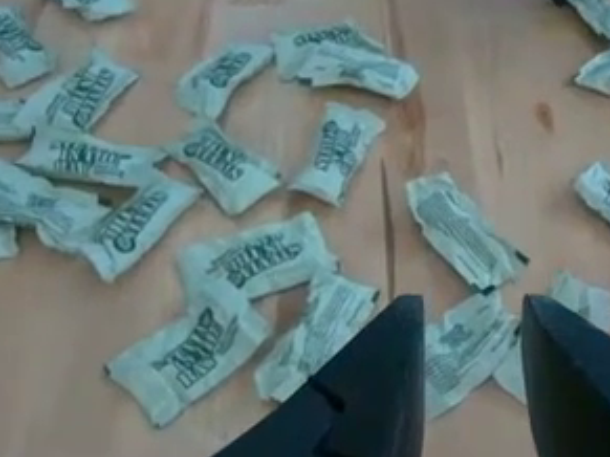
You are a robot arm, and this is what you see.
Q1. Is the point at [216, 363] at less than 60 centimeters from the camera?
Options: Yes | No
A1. Yes

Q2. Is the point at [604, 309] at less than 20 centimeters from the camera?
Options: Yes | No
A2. No

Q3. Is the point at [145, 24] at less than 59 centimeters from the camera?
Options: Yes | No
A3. Yes

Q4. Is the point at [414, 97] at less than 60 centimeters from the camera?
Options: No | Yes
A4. Yes

